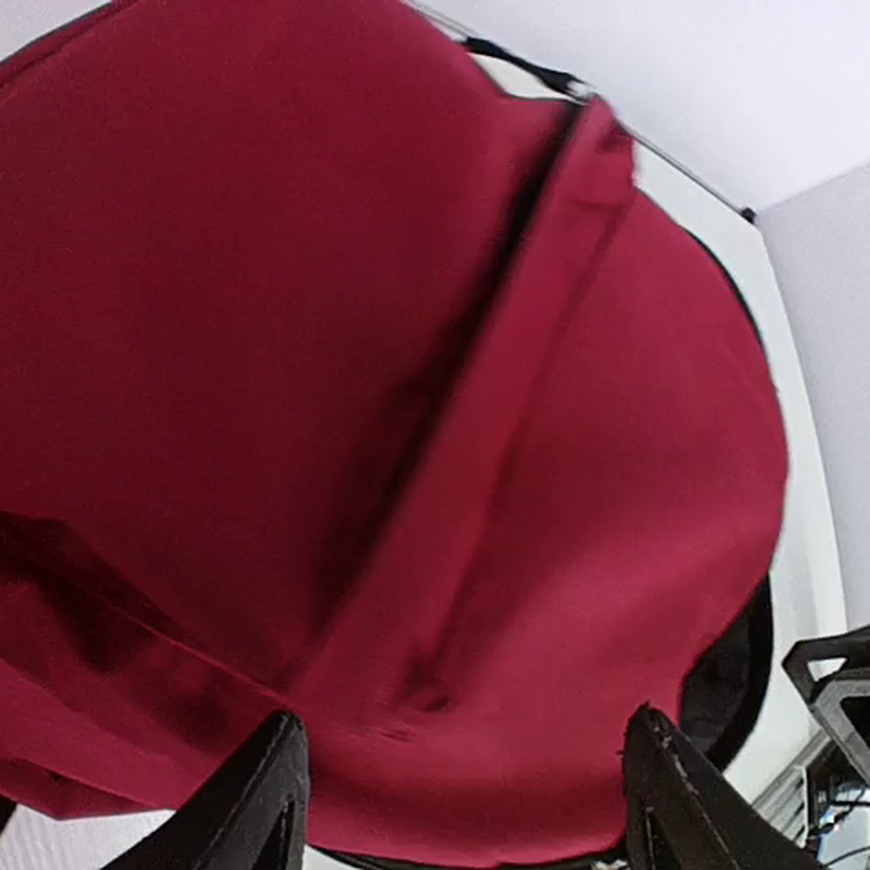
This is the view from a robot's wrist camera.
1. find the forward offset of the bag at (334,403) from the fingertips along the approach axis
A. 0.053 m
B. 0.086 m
B
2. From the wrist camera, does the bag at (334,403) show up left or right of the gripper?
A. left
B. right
A
